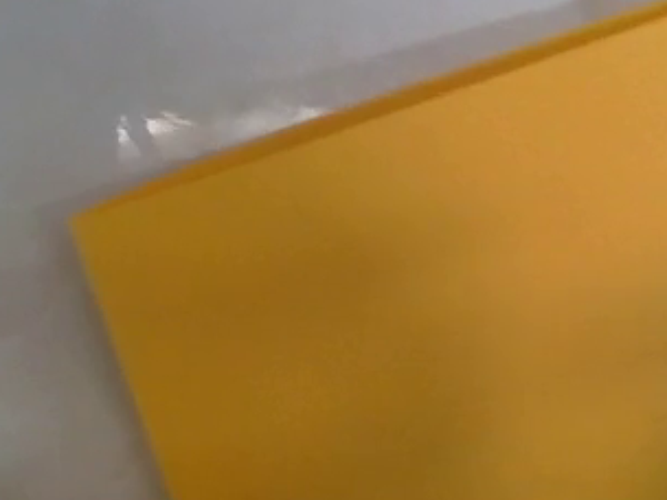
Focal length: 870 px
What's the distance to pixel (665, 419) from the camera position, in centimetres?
11.5 centimetres from the camera.

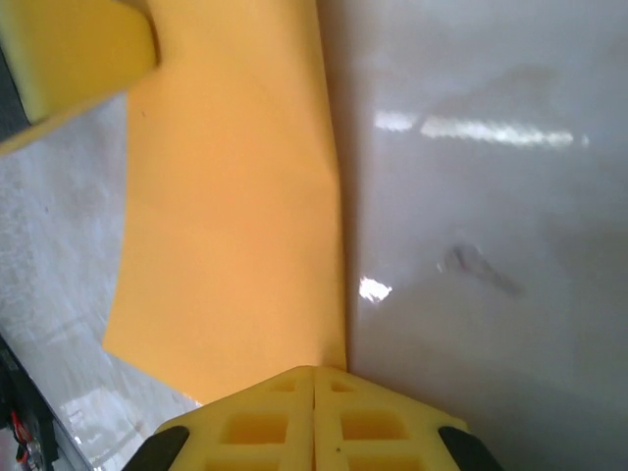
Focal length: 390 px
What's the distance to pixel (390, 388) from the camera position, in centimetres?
7.9 centimetres from the camera.

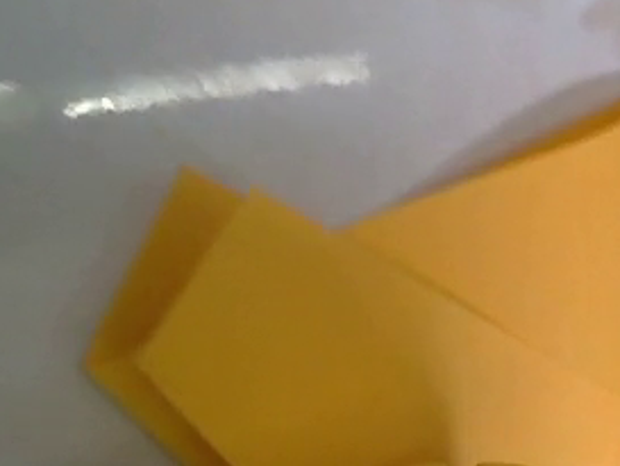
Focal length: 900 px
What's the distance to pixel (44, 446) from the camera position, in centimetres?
7.3 centimetres from the camera.

